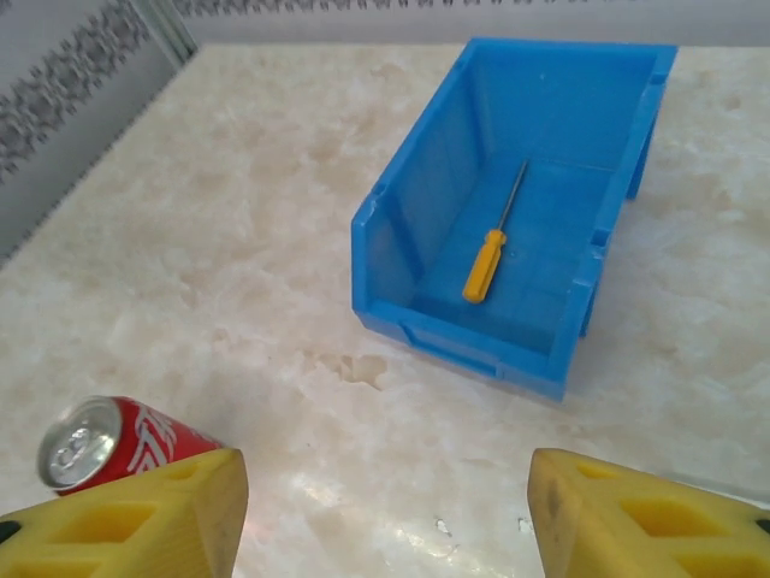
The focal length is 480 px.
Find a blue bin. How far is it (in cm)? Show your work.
Position in the image: (397, 229)
Endpoints: (439, 357), (555, 42)
Apparent span = √((555 − 439)² + (357 − 42)²) = 336 px
Real span ≈ 25.0 cm
Distance from the camera = focal length × real span ÷ apparent span = 480 × 25.0 ÷ 336 = 35.7 cm
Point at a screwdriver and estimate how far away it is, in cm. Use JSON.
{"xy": [487, 263], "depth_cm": 37.3}
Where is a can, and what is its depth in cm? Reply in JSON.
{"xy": [104, 440], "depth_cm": 26.8}
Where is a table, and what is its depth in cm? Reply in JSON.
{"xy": [240, 217], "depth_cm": 51.5}
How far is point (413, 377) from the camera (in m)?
0.363
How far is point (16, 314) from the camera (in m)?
0.529
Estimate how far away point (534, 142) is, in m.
0.422
